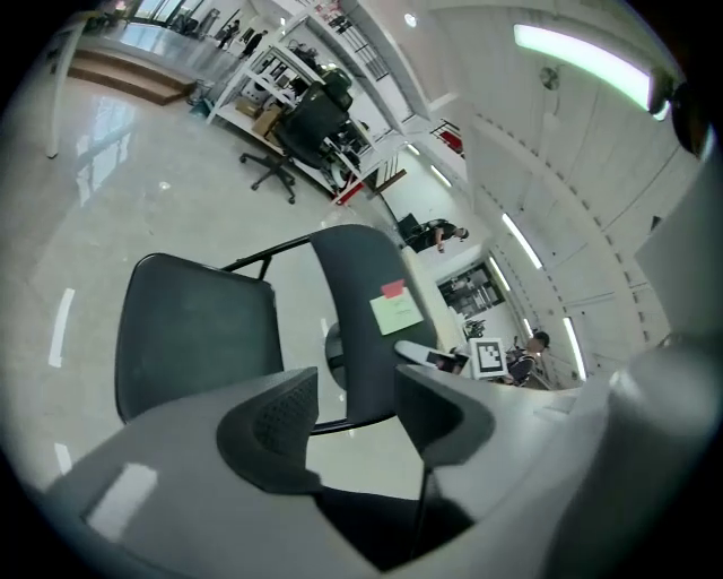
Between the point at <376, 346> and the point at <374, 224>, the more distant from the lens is the point at <374, 224>.
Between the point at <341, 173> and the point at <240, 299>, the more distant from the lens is the point at <341, 173>.
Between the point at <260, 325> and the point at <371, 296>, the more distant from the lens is the point at <260, 325>.
